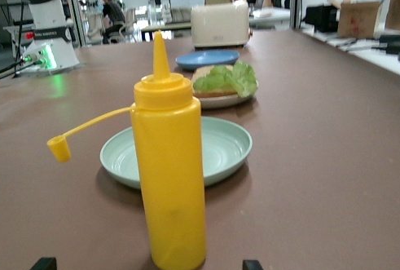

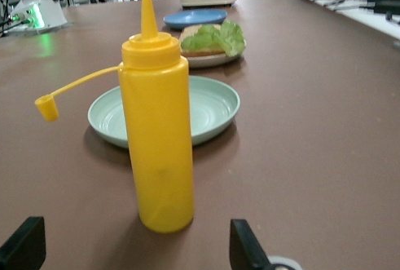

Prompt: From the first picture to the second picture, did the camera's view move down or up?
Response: down

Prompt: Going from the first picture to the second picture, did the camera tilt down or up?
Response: down

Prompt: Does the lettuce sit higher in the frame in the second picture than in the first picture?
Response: yes

